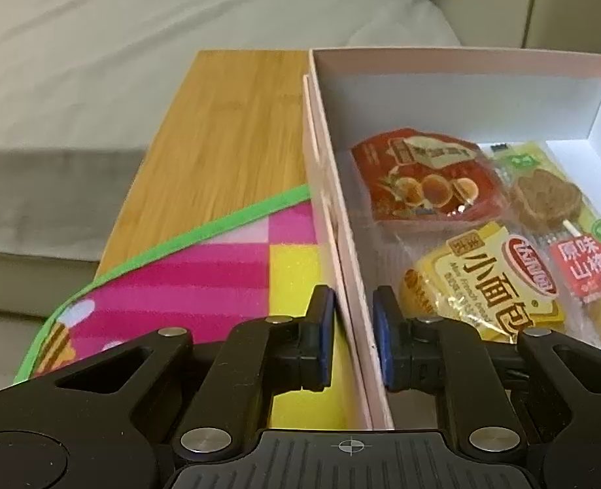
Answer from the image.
> Which has the lower depth value, point (574, 19) or point (433, 133)? Tell me briefly.
Point (433, 133), by the look of it.
> Is the gap between the camera and point (490, 130) smaller than 550 millimeters?
Yes
> From the camera's viewpoint, is point (463, 300) closer in than point (377, 188)?
Yes
